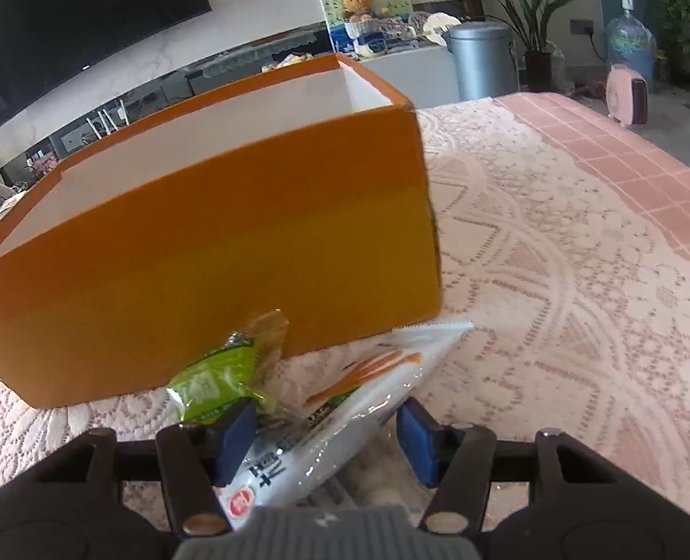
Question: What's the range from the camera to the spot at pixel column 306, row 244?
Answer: 17.9 centimetres

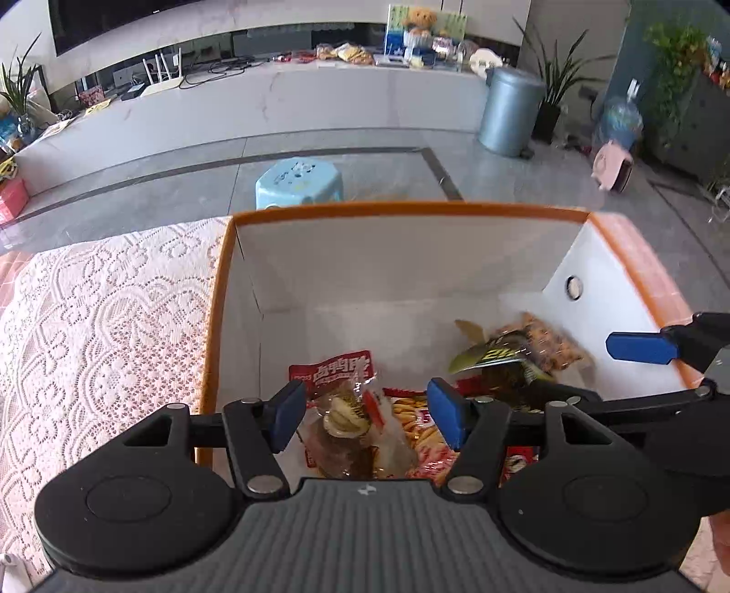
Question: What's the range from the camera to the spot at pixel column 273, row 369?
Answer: 26.2 centimetres

